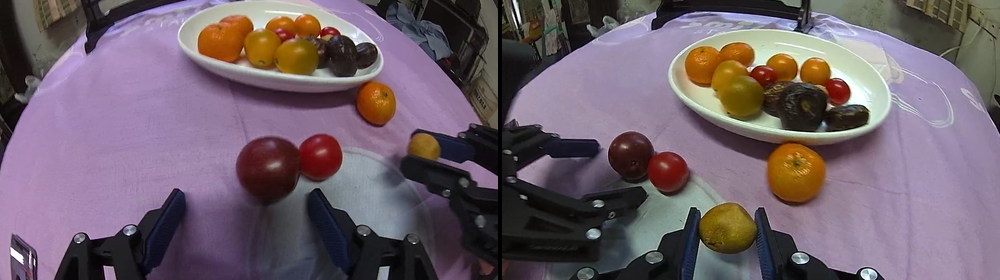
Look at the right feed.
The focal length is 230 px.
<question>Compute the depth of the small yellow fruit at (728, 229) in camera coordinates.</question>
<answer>10.2 cm</answer>
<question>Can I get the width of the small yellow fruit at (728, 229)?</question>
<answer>2.6 cm</answer>
